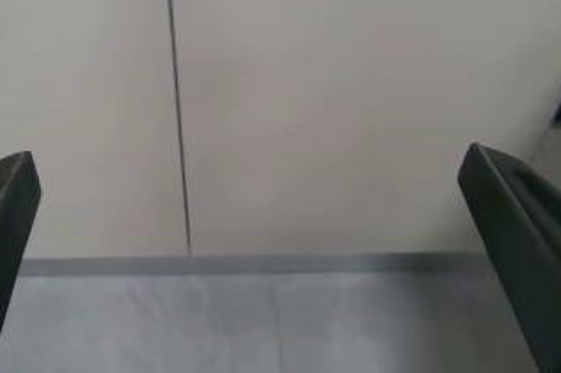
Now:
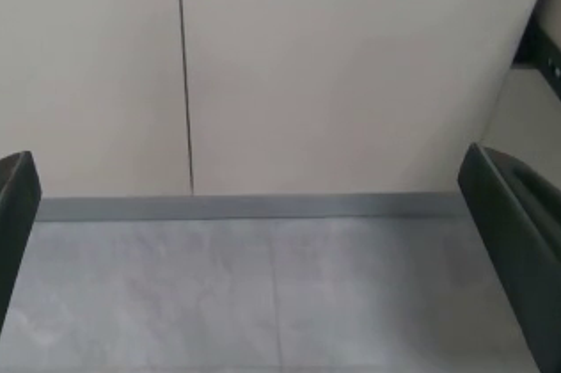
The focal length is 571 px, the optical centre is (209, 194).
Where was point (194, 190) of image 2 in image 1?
[192, 250]
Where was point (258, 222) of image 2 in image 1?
[262, 278]
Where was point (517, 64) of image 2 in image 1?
[559, 120]
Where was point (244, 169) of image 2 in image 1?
[246, 230]
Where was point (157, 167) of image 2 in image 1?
[150, 229]
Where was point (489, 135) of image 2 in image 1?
hidden
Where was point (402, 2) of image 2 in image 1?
[429, 58]
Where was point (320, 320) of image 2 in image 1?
out of view
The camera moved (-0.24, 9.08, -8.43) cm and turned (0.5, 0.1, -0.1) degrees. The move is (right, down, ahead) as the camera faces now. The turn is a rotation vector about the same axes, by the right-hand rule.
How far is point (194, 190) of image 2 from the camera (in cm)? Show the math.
Same point in image 1: (192, 250)
Lens distortion: small
Corrected for the turn = (192, 250) rotated by (-0.5, -0.1, 0.1) degrees = (191, 255)
Shift in y = 255 - 190 = 65 px
Pixels from centre = 255 - 194 = 61 px
Depth = (focal length * move down - pixels from centre * move ahead) / shift = (571 * 9.08 - 61 * (-8.43)) / 65 = (5184.68 - (-514.23)) / 65 = 5698.91 / 65 = 87.7 cm
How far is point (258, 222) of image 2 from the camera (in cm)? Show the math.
Same point in image 1: (262, 278)
Lens distortion: small
Corrected for the turn = (262, 278) rotated by (-0.5, -0.1, 0.1) degrees = (261, 283)
Shift in y = 283 - 222 = 61 px
Pixels from centre = 283 - 194 = 89 px
Depth = (focal length * move down - pixels from centre * move ahead) / shift = (571 * 9.08 - 89 * (-8.43)) / 61 = (5184.68 - (-750.27)) / 61 = 5934.95 / 61 = 97.3 cm
